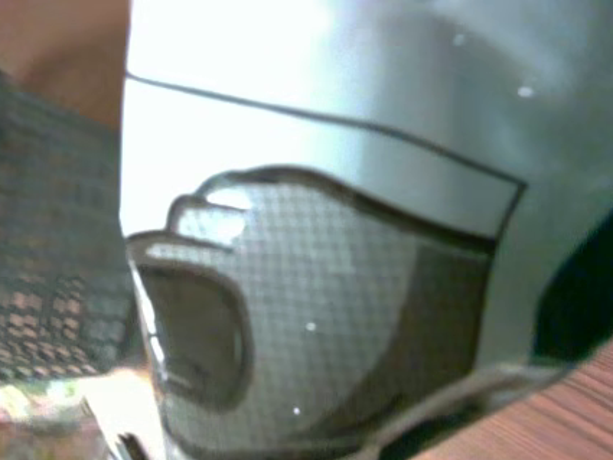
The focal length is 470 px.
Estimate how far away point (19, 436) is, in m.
2.276
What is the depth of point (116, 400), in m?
0.761
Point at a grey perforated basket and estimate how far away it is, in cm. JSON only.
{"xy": [31, 322], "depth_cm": 59.2}
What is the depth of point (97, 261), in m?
0.632
